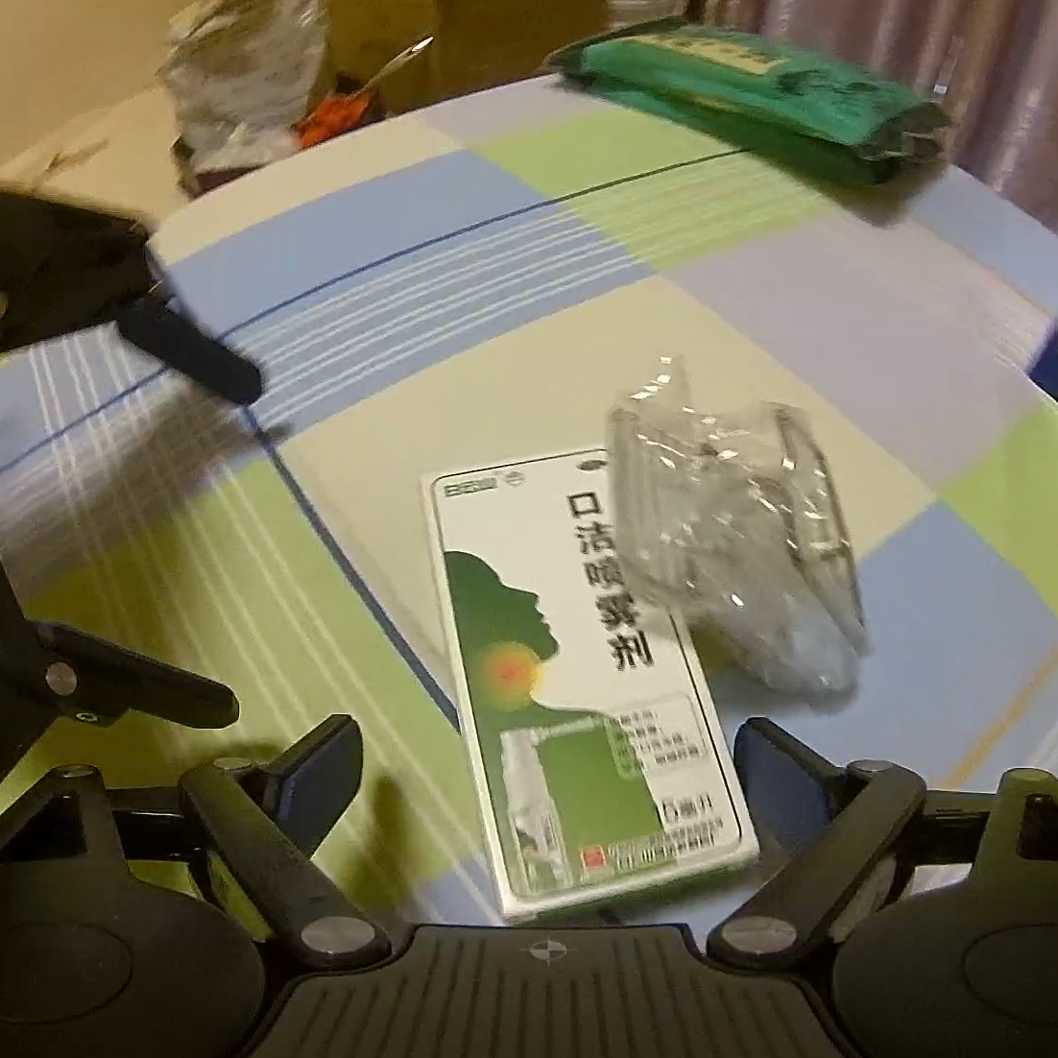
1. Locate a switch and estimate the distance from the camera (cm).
I can't find the switch in this picture.
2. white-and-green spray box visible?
yes
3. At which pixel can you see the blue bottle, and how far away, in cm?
I can't see the blue bottle here.
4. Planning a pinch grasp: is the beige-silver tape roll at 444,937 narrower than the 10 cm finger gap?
The camera can't see the beige-silver tape roll from here.
